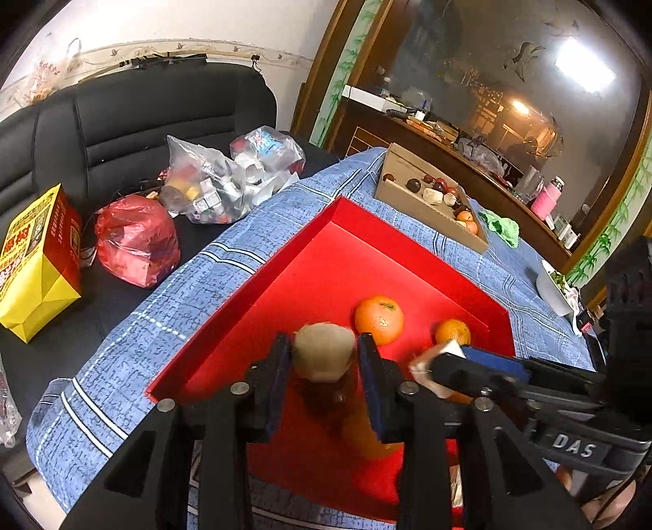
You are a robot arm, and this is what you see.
Operator: Distance from camera: which is greater, the round tan fruit at (324, 353) or the red tray at (326, 261)?
Robot: red tray
Operator: Depth order question: does the blue cloth at (245, 253) come after the spot at (185, 436) going away from the camera?
Robot: Yes.
Operator: Determine whether the spot at (324, 89) or the spot at (320, 359) is closer to the camera.
Robot: spot at (320, 359)
Operator: Which is farther away in this picture, the spot at (343, 352) or the spot at (457, 91)?
Robot: spot at (457, 91)
Operator: camera to the spot at (206, 419) distance pls
Give it in centimeters. Round it. Digits only.
Robot: 7
Operator: In this picture, how far from the camera is the spot at (397, 154) (centimeters)? Round it. Digits only.
Robot: 56
Operator: Distance from the spot at (397, 154) to the round tan fruit at (324, 353) (centimeters)? Round it. Digits only.
Robot: 59
